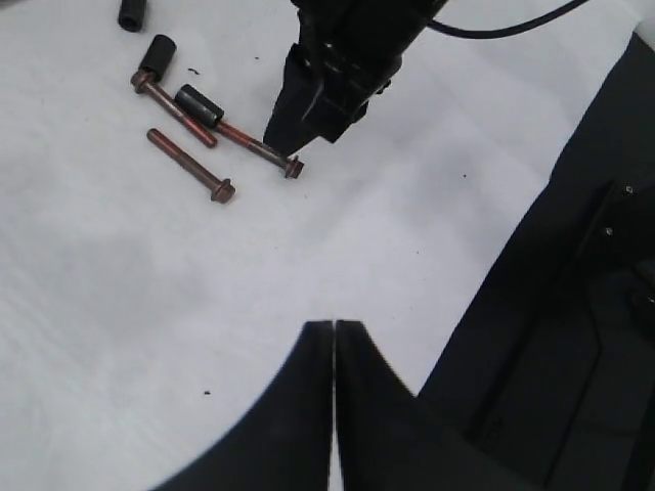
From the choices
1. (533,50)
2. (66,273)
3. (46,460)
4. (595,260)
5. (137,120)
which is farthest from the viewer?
(533,50)

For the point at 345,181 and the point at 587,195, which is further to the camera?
the point at 587,195

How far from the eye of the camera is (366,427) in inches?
2.90

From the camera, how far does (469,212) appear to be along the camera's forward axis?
0.453 m

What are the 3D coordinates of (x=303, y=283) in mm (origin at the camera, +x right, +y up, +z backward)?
(-18, -44, -368)

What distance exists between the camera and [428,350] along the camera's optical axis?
1.269ft

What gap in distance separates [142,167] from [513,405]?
32.9 cm

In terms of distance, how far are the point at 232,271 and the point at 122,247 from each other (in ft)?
0.240

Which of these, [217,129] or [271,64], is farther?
[271,64]

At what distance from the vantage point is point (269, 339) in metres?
0.344

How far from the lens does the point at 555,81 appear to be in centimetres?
57.2

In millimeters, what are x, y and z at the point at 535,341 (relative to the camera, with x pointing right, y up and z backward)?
(173, -98, -426)

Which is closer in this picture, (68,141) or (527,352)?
(68,141)

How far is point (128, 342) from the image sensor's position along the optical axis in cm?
31.1

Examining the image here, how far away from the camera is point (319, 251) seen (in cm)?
38.3

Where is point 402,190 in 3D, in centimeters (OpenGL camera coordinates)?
(6.4, 2.8, -43.4)

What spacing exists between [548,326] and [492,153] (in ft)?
0.552

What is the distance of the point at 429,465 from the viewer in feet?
0.207

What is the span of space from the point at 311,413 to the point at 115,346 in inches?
10.47

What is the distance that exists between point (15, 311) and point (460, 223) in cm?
33.6

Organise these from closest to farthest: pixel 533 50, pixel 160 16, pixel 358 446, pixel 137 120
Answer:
pixel 358 446 → pixel 137 120 → pixel 160 16 → pixel 533 50

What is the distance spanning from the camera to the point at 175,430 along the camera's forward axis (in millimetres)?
303

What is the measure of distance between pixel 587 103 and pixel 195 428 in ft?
1.740
